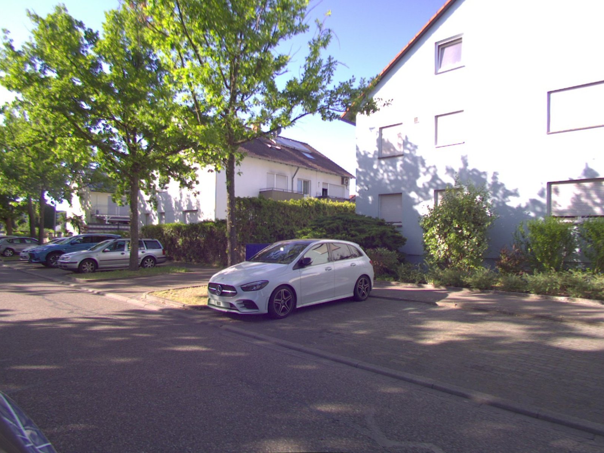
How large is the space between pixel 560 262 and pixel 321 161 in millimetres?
24694

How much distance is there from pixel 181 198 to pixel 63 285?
13.7 metres

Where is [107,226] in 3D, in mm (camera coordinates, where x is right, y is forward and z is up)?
(-17485, 34276, -20)

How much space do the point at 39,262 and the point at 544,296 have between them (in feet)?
68.7

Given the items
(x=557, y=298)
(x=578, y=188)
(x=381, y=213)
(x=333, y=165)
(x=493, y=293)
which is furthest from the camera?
(x=333, y=165)

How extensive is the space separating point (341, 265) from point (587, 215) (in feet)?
25.7

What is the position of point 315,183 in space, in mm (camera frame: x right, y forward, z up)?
(1117, 30594, 3423)

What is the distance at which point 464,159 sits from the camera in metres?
13.1

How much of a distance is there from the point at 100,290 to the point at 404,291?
9012 mm

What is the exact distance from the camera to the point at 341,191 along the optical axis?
109 feet

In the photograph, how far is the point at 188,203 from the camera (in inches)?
1012

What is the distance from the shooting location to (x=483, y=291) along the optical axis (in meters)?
9.84

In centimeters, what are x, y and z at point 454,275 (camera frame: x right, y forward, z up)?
(426, 1042, -132)

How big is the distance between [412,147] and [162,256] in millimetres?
12344

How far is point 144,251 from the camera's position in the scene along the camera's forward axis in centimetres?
1756

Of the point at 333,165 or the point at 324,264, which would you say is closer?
the point at 324,264

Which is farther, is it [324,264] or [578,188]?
[578,188]

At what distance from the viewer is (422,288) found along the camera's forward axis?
11.0m

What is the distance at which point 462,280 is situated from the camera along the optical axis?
409 inches

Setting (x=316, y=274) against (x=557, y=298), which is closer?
(x=316, y=274)

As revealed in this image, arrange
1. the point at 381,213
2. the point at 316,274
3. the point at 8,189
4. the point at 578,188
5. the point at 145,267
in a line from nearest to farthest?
1. the point at 316,274
2. the point at 578,188
3. the point at 381,213
4. the point at 145,267
5. the point at 8,189

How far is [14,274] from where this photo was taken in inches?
693

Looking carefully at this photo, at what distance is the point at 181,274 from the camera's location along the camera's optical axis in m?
15.5
